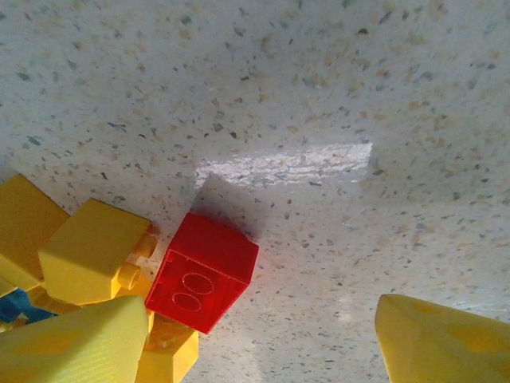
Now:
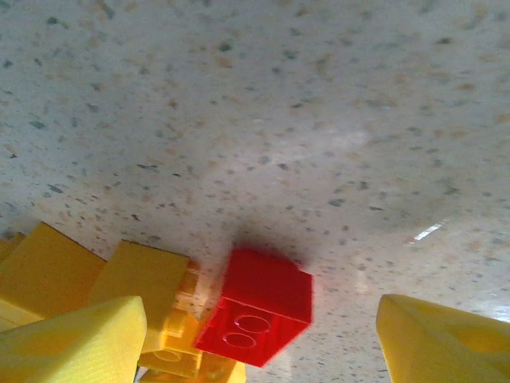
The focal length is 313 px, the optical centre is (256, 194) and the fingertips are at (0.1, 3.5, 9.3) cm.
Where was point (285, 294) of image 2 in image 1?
[228, 256]
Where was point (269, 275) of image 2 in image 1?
[217, 239]
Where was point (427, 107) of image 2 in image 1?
[352, 89]
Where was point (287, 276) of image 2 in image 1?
[235, 242]
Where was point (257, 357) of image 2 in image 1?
[203, 321]
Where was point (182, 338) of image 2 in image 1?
[132, 290]
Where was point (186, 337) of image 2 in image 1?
[137, 292]
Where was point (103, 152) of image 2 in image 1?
[78, 107]
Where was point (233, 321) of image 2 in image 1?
[180, 279]
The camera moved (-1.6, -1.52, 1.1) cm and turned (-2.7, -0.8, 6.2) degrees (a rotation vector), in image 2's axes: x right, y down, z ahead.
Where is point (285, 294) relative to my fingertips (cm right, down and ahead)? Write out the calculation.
Same point in image 1: (228, 256)
Lens distortion: small
Without the rotation = (228, 256) rotated by (2.7, 0.8, -6.2) degrees = (239, 243)
Shift in y = 243 - 294 = -51 px
Pixels from centre = 243 - 194 = 49 px
Depth = (focal length * move down - pixels from centre * move ahead) / shift = (313 * (-1.52) - 49 * 1.1) / (-51) = (-475.76 - 53.9) / (-51) = -529.66 / (-51) = 10.4 cm
Right of the camera = (x - centre x) * depth / focal length = (285 - 256) * 10.4 / 313 = 1.0 cm
Down from the camera = (y - centre y) * depth / focal length = (294 - 194) * 10.4 / 313 = 3.3 cm
Offset = (right, down, depth) - fingertips = (1.0, 3.3, 10.4) - (0.1, 3.5, 9.3) = (0.9, -0.2, 1.1) cm
Between the fingers? maybe
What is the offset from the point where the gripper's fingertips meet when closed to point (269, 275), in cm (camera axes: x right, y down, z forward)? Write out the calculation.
Same point in image 1: (217, 239)
Lens distortion: small
Without the rotation = (217, 239) rotated by (2.7, 0.8, -6.2) degrees = (226, 228)
Shift in y = 228 - 275 = -47 px
Pixels from centre = 228 - 194 = 34 px
Depth = (focal length * move down - pixels from centre * move ahead) / shift = (313 * (-1.52) - 34 * 1.1) / (-47) = (-475.76 - 37.4) / (-47) = -513.16 / (-47) = 10.9 cm
Right of the camera = (x - centre x) * depth / focal length = (269 - 256) * 10.9 / 313 = 0.5 cm
Down from the camera = (y - centre y) * depth / focal length = (275 - 194) * 10.9 / 313 = 2.8 cm
Offset = (right, down, depth) - fingertips = (0.5, 2.8, 10.9) - (0.1, 3.5, 9.3) = (0.4, -0.7, 1.6) cm
Between the fingers? no
